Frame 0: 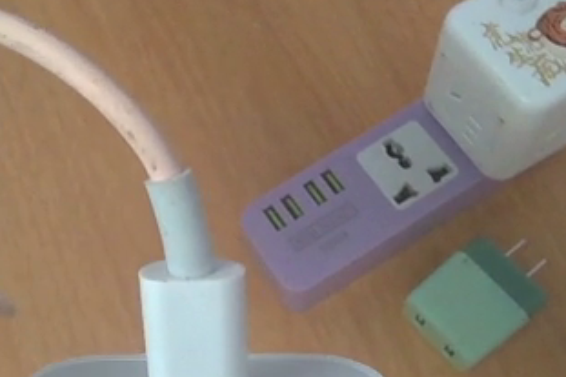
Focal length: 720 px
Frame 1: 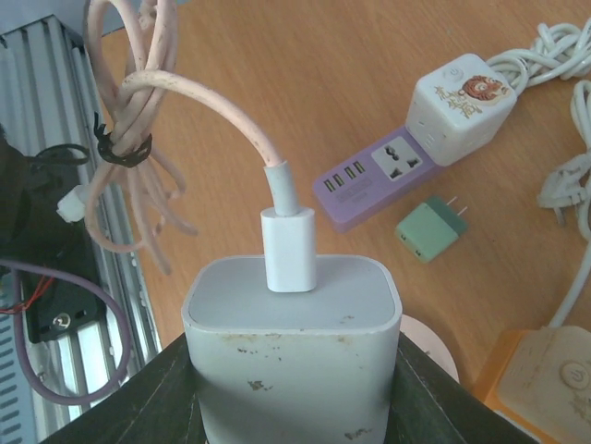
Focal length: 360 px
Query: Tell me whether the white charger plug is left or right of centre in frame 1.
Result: right
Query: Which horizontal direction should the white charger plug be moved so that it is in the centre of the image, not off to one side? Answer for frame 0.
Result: left
